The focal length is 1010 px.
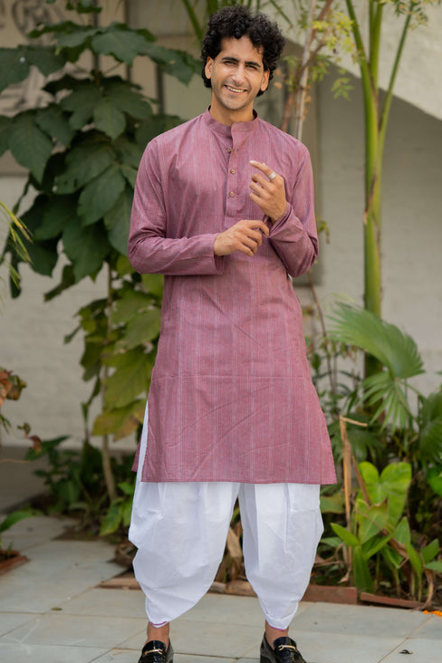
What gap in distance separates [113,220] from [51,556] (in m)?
1.45

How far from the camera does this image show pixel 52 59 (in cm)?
399

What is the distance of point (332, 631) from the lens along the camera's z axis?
10.8 feet

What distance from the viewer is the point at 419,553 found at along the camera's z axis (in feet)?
12.0

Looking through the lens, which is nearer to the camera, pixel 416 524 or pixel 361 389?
pixel 416 524

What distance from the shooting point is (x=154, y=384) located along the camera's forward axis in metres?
2.86

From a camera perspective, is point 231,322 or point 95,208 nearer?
point 231,322

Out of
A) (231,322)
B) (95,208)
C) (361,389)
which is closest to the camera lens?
(231,322)

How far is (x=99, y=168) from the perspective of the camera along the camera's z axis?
3.94 meters

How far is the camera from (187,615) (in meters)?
3.47

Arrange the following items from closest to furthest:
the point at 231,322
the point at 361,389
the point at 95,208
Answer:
the point at 231,322 → the point at 95,208 → the point at 361,389

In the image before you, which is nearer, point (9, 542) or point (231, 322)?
point (231, 322)

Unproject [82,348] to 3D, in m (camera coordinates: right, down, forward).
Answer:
(-0.84, 0.10, 6.18)

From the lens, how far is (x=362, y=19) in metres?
4.64

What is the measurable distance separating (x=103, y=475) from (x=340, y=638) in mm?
2021

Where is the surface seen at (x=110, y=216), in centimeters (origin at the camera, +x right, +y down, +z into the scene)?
(-42, -44, 389)

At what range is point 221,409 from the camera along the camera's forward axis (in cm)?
276

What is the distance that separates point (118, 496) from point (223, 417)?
2179 mm

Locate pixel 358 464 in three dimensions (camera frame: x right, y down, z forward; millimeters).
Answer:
(528, 511, 3890)

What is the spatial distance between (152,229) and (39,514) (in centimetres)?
244

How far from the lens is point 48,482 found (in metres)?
4.97

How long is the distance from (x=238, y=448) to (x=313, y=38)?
6.48ft

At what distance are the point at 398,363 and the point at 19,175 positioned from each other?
10.3 ft
